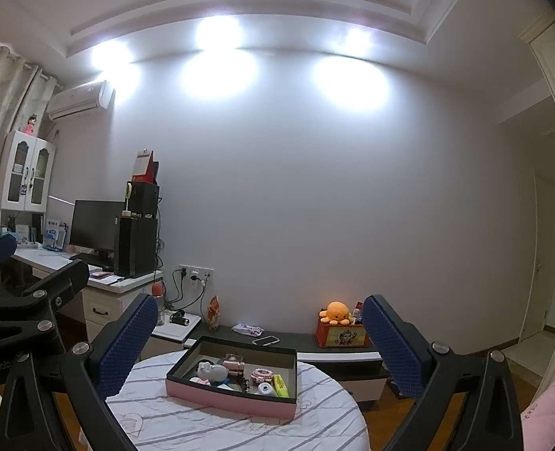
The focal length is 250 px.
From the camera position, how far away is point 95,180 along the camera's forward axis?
1557 mm

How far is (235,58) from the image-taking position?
1.599 m

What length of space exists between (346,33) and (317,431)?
210.3 cm

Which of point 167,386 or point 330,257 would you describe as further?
point 330,257

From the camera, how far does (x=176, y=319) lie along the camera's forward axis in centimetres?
133.2

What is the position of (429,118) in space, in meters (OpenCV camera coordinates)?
(1.275, -0.878, 1.601)

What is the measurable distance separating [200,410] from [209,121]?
167.2 centimetres

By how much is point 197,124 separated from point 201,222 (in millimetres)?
709

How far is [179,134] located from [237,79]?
0.609m

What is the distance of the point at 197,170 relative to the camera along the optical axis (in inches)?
61.47

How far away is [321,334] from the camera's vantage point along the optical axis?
4.539 ft

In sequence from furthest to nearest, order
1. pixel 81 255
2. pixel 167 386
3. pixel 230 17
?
pixel 81 255, pixel 230 17, pixel 167 386

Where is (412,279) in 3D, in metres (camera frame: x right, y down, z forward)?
(0.985, 0.384, 1.559)

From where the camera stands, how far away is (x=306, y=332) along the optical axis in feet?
5.048

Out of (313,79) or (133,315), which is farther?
(313,79)

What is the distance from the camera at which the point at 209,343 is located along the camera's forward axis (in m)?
0.618

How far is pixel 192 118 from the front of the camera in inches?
62.00

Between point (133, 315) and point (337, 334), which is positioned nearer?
point (133, 315)

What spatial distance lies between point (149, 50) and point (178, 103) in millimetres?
685

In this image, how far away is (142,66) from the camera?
1.598 metres

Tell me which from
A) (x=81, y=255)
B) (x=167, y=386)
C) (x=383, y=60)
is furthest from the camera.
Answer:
(x=383, y=60)

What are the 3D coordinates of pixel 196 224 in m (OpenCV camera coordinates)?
(-0.532, -0.007, 1.550)

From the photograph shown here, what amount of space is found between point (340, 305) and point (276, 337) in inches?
17.75
